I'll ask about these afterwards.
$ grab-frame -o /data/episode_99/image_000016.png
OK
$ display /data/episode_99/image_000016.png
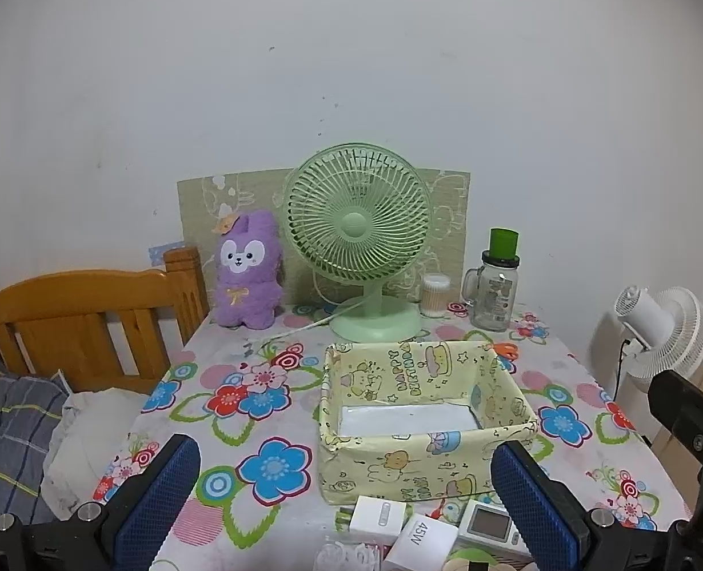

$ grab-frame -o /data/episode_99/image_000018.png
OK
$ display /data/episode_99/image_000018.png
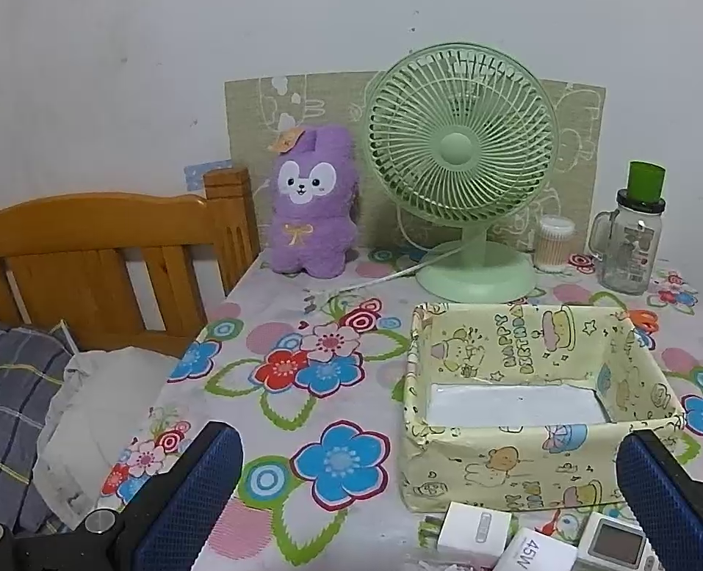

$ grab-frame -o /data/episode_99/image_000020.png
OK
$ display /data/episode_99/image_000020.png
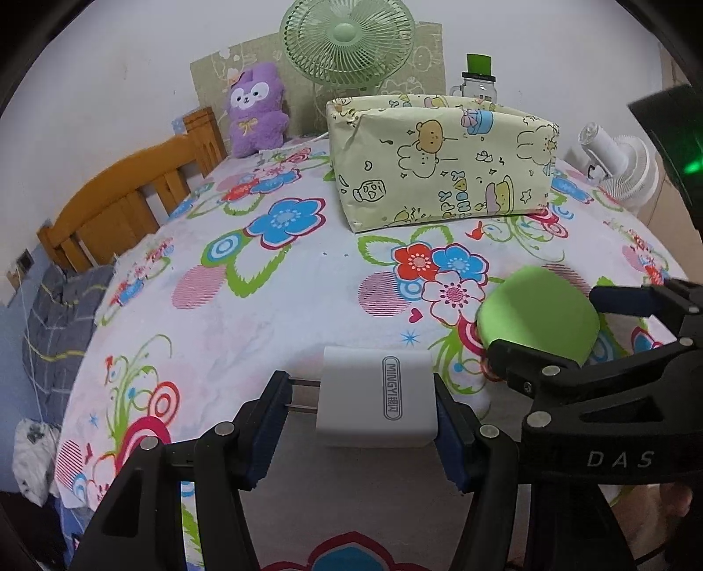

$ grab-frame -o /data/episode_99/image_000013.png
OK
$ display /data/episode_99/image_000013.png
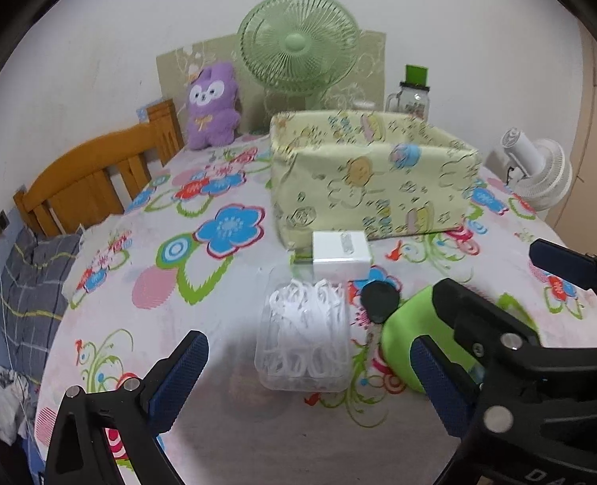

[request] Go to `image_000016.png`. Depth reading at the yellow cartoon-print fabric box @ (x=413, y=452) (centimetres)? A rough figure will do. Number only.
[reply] 26
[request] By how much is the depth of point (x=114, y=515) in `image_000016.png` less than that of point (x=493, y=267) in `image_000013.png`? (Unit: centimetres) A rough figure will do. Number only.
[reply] 14
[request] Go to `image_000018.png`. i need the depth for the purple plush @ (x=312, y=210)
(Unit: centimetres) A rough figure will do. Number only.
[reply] 63
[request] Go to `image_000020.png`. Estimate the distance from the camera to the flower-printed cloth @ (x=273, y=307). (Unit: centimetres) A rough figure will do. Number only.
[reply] 17
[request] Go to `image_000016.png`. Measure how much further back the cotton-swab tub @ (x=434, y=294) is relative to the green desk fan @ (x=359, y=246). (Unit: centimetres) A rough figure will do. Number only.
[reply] 18
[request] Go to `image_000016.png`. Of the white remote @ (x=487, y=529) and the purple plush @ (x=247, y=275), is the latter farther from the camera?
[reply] yes
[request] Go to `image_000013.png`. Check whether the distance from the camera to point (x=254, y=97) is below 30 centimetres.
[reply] no
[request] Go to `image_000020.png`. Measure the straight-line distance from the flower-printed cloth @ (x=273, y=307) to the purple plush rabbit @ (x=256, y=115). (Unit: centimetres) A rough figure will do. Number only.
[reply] 48
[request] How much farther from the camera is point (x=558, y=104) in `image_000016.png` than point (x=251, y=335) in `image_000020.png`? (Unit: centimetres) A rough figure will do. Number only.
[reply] 45
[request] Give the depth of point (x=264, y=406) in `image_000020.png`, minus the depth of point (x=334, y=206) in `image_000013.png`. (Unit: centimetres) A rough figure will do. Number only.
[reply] -11
